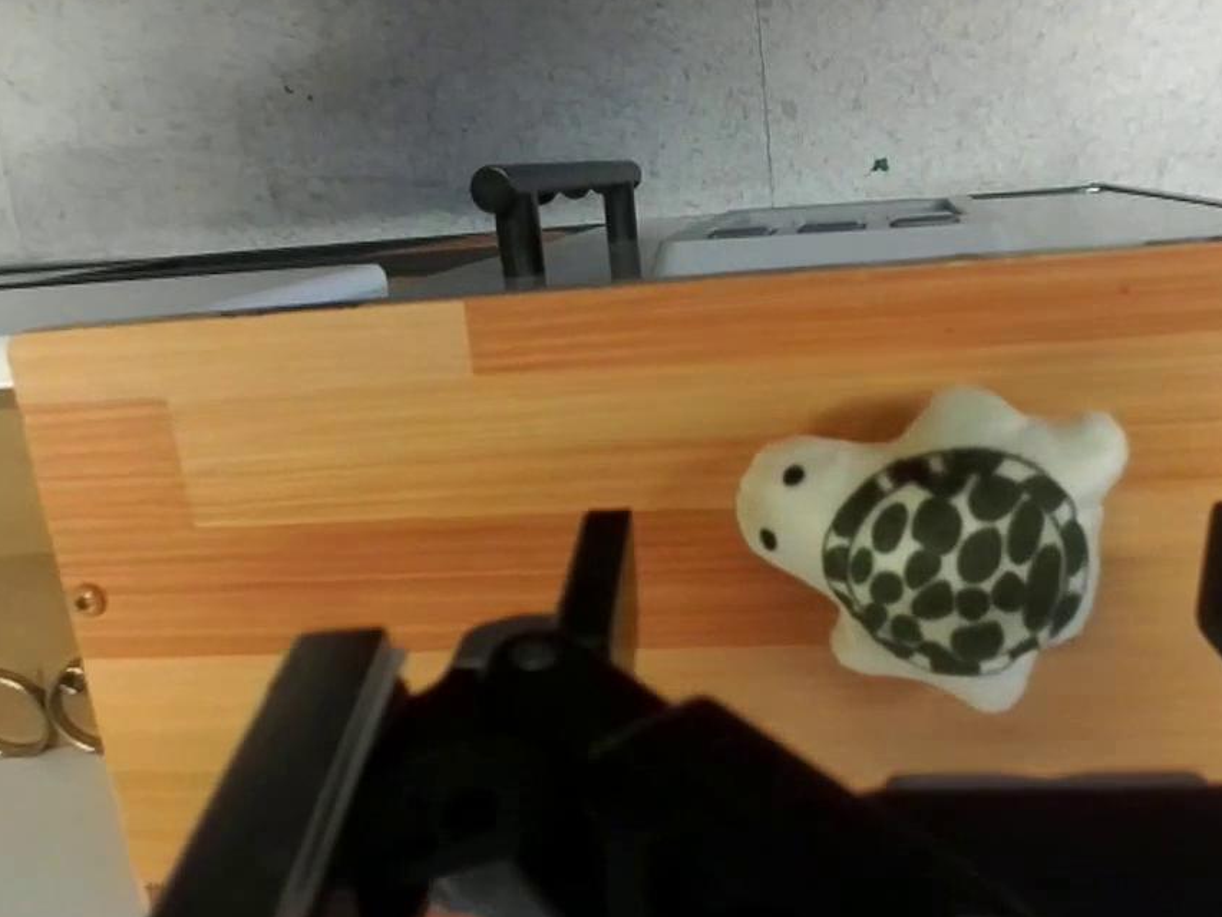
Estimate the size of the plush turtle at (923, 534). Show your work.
Actual span ≈ 6.8 cm
Edges: (737, 492), (1099, 575)
Span in the image = √((1099 - 737)² + (575 - 492)²) = 371 px
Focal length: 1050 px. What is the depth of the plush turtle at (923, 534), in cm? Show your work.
Distance = focal length × actual span / span in the image = 1050 × 6.8 / 371 = 19.2 cm
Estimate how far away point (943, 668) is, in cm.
18.8
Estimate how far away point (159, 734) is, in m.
0.249
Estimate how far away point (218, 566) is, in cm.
23.6
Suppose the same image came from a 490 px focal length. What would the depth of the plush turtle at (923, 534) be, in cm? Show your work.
Distance = focal length × actual span / span in the image = 490 × 6.8 / 371 = 9.0 cm
